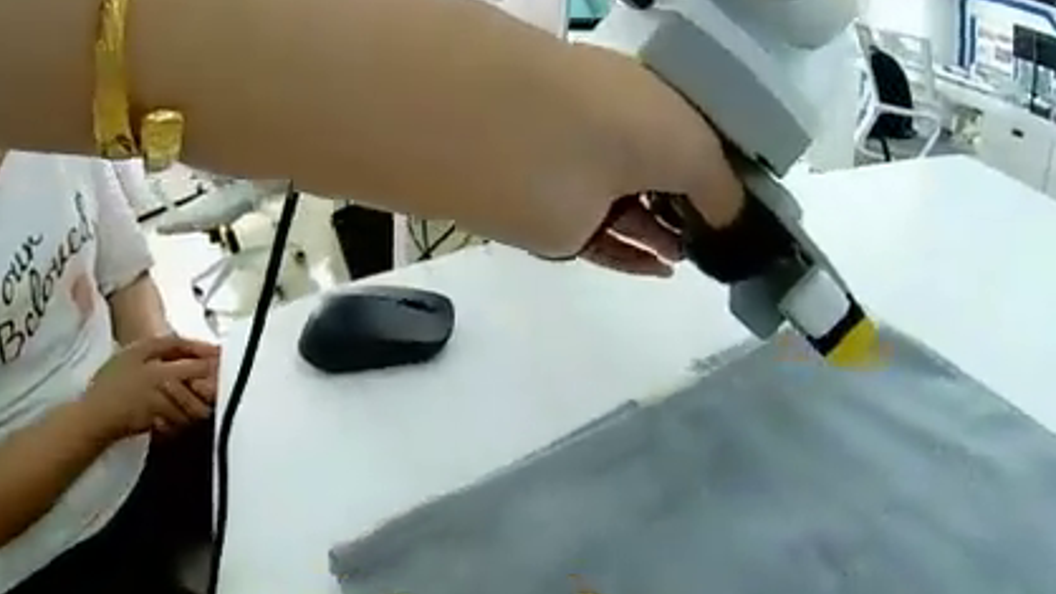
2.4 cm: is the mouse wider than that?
Yes
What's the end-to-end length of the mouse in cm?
9.4
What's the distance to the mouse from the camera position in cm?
31.4
